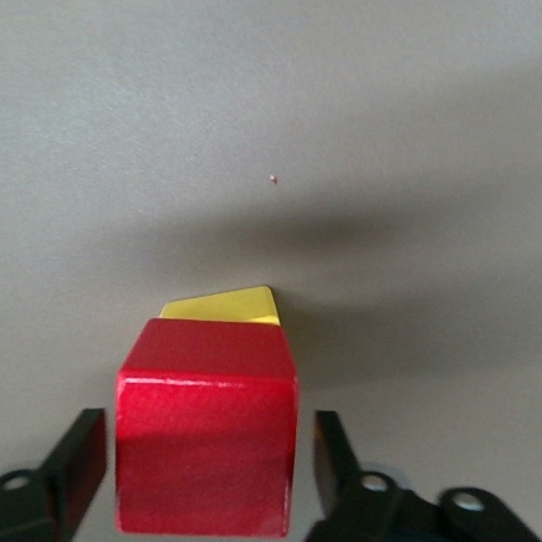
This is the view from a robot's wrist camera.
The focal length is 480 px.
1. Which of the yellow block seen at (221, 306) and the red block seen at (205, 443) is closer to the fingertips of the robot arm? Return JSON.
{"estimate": "red block"}
